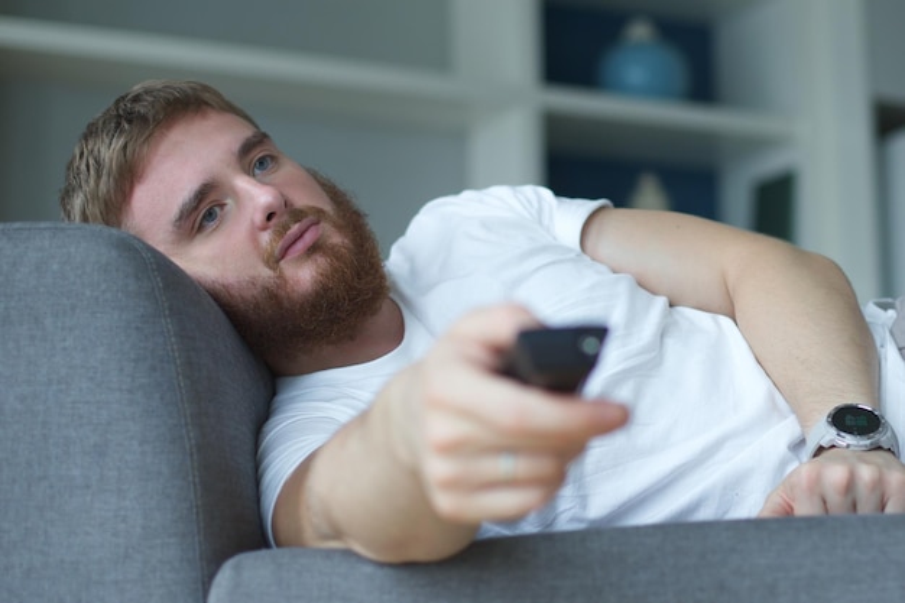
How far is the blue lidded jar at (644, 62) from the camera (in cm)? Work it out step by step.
Edges: (597, 69), (690, 69)
True size ≈ 25.7 cm
Size in the image = 690 − 597 = 93 px
Focal length ≈ 1190 px
Depth = focal length × true size / size in the image = 1190 × 25.7 / 93 = 328.8 cm
